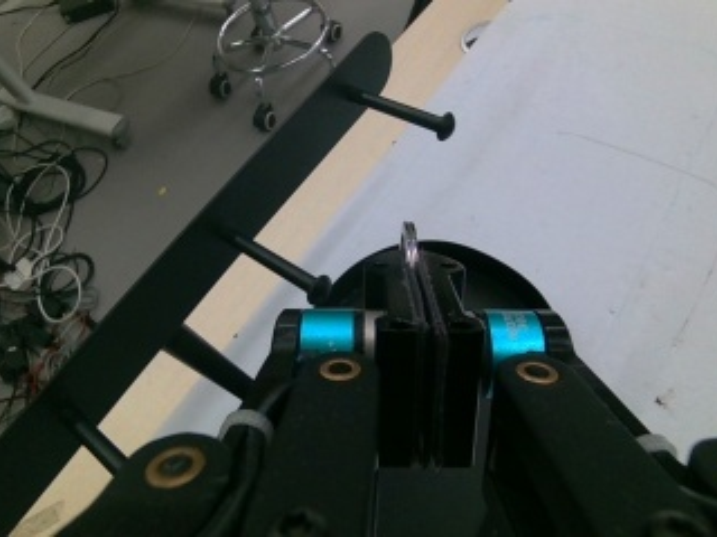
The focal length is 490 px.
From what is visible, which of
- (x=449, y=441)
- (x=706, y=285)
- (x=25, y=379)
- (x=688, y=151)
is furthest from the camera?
(x=25, y=379)

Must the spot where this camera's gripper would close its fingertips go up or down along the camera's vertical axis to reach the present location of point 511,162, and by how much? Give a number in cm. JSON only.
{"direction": "up", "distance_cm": 9.0}

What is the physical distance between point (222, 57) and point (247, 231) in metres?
1.402

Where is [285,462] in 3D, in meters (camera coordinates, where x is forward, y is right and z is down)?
(0.055, -0.008, 0.022)

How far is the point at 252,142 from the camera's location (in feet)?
4.405

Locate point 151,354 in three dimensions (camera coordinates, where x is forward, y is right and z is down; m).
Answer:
(0.149, -0.063, 0.026)

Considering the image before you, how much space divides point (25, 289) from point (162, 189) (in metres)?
0.413

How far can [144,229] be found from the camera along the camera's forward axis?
49.80 inches

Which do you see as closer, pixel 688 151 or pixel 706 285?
pixel 706 285

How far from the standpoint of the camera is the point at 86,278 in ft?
3.980

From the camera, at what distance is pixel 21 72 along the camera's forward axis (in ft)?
5.512

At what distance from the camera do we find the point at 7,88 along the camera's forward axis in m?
1.413

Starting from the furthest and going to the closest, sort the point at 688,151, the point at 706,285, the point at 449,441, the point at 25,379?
the point at 25,379 → the point at 688,151 → the point at 706,285 → the point at 449,441

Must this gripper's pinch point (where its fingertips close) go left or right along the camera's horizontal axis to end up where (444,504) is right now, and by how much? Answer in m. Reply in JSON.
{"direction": "right", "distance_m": 0.038}

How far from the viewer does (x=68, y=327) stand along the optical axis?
1.158 m

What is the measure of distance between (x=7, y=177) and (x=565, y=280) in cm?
153.8

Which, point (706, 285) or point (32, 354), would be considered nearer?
point (706, 285)

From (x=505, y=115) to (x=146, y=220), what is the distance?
3.640 feet

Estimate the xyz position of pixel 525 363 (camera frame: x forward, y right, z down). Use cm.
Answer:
(7.4, 2.6, 1.5)

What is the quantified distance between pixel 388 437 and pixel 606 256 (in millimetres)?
291

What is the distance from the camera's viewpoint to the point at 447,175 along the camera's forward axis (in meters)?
0.377

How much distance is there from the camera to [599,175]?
0.355 m

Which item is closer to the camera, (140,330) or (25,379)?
(140,330)

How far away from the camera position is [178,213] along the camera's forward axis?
4.168 feet

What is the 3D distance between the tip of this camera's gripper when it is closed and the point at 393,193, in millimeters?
272

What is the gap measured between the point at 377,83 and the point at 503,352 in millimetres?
130

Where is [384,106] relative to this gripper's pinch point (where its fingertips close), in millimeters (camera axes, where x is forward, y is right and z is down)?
(51, -2, -63)
